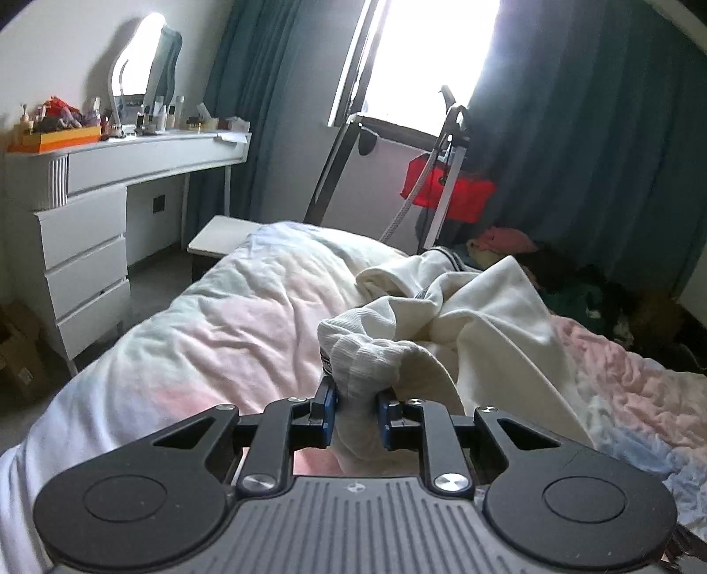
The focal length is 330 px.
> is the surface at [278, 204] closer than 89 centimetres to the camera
No
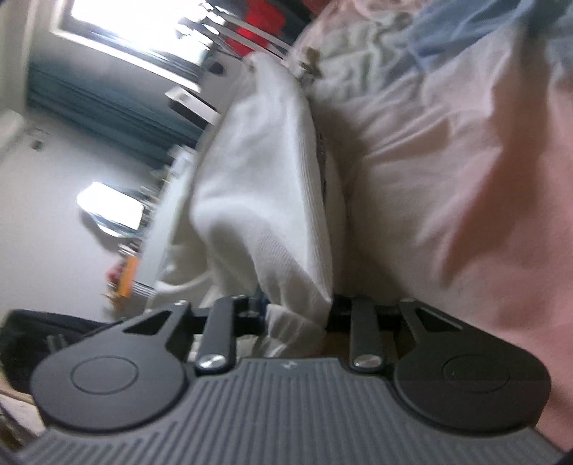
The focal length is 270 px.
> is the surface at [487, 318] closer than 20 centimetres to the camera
Yes
